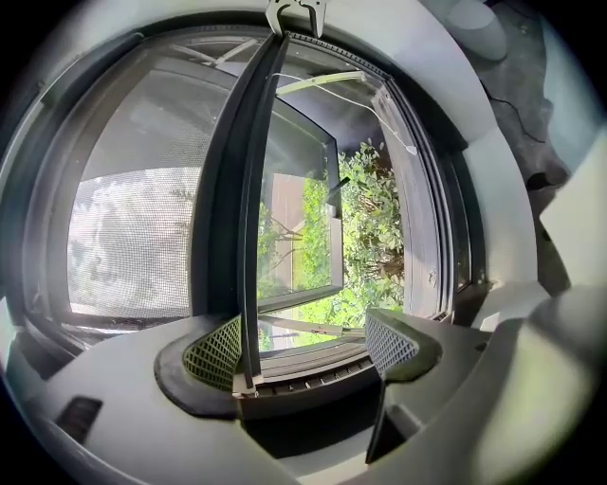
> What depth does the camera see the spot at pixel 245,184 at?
12.2 cm
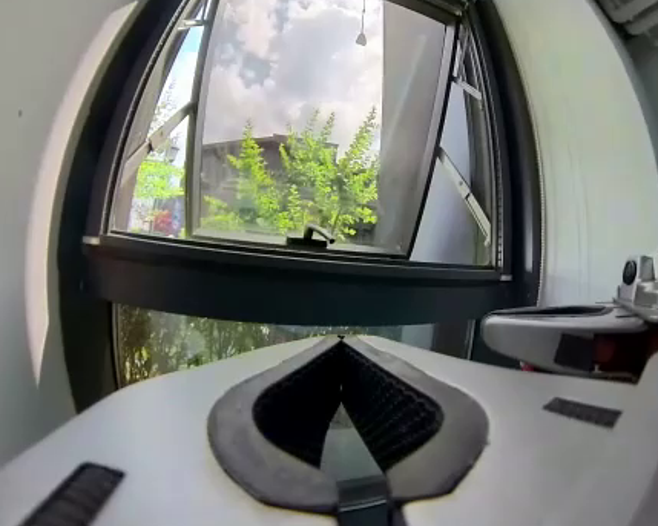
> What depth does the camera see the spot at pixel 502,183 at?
36.9 cm
